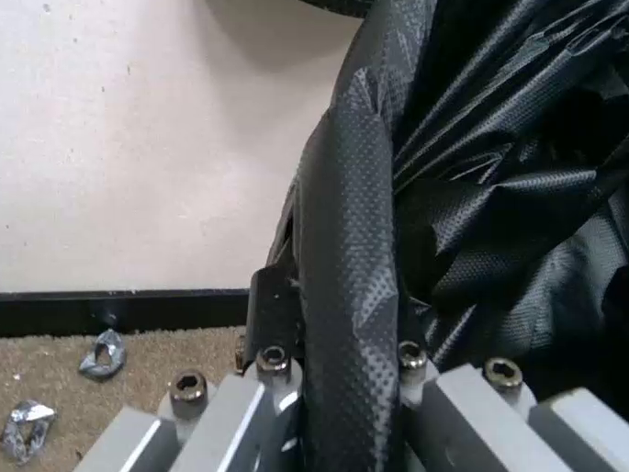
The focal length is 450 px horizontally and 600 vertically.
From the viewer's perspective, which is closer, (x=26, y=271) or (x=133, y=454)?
(x=133, y=454)

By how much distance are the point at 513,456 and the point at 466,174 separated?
0.11m

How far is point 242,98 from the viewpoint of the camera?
1.689 feet

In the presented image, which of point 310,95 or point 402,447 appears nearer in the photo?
point 402,447

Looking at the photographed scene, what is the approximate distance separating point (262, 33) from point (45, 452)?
427 mm

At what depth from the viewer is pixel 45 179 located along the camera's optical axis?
0.47 meters

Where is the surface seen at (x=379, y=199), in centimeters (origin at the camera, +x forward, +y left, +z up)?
(11.8, -1.7, 0.7)

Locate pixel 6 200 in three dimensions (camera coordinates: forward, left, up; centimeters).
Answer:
(47.0, 34.1, 2.9)

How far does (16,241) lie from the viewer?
0.50 metres

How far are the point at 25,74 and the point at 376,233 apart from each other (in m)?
0.44

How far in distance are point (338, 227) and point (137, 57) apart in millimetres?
408

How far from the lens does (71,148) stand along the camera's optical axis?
1.538 feet

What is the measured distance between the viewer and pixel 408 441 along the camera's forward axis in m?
0.10

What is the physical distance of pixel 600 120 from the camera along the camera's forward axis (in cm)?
18.5

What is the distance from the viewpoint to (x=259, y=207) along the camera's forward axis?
0.60 metres

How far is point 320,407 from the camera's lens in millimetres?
102

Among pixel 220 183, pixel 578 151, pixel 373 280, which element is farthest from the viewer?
pixel 220 183

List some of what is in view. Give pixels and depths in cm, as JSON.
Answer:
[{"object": "wall", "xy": [28, 117], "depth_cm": 43.7}, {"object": "trash bag", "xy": [542, 124], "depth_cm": 18.4}]
